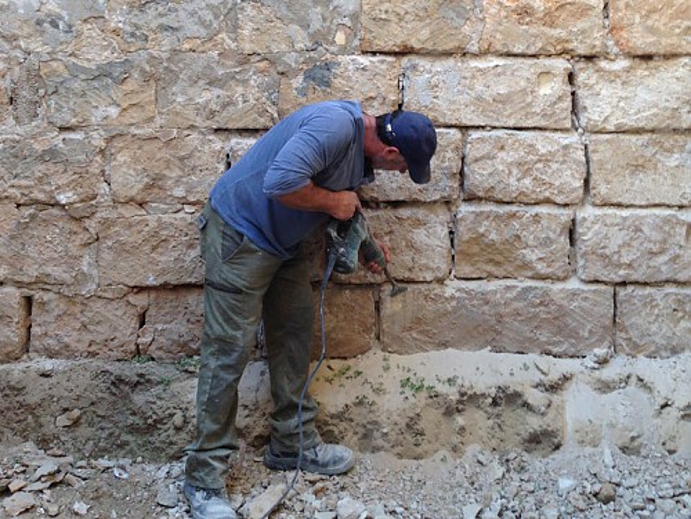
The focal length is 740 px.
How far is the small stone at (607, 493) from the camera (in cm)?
307.6
